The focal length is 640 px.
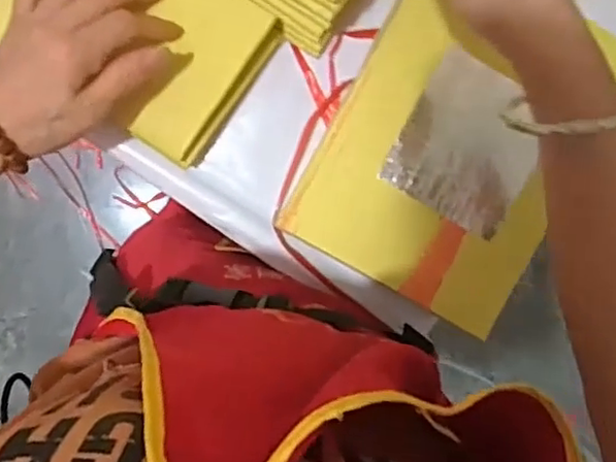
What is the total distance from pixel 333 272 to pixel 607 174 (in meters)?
0.230

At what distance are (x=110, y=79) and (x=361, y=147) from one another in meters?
0.161

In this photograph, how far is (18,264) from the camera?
4.363ft

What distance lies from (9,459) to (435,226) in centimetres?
28.4

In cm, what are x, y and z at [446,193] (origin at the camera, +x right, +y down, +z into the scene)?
(9.2, -2.8, 41.9)

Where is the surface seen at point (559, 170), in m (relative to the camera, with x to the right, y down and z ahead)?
(0.118, -0.030, 0.295)

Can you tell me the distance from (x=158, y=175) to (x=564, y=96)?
0.289 meters

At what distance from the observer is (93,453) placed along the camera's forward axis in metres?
0.202

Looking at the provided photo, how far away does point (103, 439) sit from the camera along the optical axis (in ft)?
0.678

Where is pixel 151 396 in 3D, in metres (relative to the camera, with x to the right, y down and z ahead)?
(-0.050, 0.051, 0.216)

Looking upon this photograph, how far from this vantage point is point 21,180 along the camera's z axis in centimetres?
130.6

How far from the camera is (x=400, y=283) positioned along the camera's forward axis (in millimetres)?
421

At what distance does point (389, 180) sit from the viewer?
415mm

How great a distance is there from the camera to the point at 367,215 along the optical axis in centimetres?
41.7

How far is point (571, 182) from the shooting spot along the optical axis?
11.52 inches

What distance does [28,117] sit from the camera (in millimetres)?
343
